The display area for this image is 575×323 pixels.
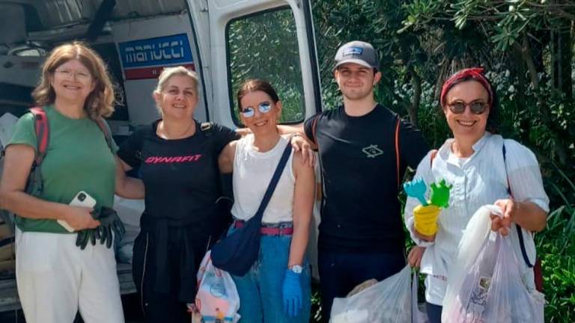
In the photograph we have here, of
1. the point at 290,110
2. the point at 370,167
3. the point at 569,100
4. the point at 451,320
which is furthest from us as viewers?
the point at 569,100

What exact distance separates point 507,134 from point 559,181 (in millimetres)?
538

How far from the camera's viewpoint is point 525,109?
6.04m

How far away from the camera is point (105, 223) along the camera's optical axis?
138 inches

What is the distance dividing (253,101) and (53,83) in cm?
91

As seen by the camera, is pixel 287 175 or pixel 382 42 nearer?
pixel 287 175

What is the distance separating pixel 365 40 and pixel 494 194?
11.4ft

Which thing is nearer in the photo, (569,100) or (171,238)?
(171,238)

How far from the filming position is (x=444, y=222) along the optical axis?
10.2 feet

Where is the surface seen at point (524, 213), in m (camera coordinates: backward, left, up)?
(-2.86, -0.89, -0.19)

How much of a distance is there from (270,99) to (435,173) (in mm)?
905

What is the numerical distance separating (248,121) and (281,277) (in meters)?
0.75

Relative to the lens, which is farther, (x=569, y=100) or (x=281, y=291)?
(x=569, y=100)

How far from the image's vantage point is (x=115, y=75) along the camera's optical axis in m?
6.65

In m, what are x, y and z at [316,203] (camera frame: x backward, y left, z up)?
(-4.01, -0.15, -0.22)

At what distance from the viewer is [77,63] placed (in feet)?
11.4

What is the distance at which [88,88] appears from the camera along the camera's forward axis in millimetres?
3525

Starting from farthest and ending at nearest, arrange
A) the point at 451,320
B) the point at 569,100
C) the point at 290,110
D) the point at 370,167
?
the point at 569,100 → the point at 290,110 → the point at 370,167 → the point at 451,320

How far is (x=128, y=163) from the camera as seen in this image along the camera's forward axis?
3.97 m

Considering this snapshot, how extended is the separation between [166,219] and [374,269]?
1028 millimetres

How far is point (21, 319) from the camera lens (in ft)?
15.0

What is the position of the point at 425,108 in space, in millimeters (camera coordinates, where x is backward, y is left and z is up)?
(-7766, -1401, 543)

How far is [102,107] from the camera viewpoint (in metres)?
3.61
